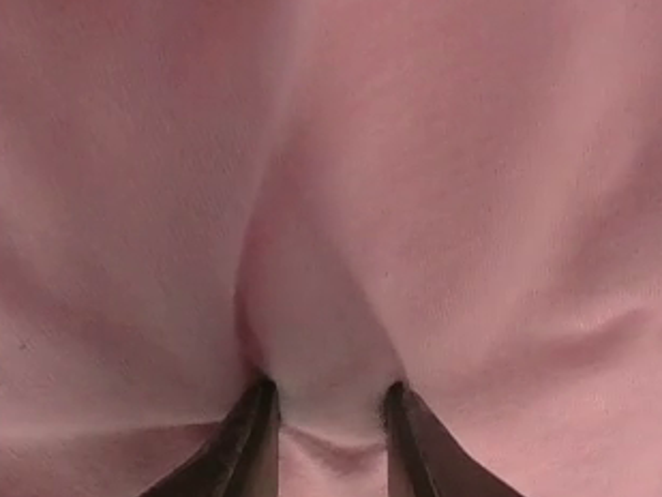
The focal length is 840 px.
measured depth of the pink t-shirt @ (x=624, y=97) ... 14.2 cm
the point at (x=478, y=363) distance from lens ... 15.3 cm
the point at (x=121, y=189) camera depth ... 12.0 cm
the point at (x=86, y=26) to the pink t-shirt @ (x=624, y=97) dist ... 8.7 cm
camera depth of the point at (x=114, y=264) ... 12.5 cm
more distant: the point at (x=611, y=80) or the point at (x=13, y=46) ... the point at (x=611, y=80)
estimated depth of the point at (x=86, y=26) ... 11.1 cm
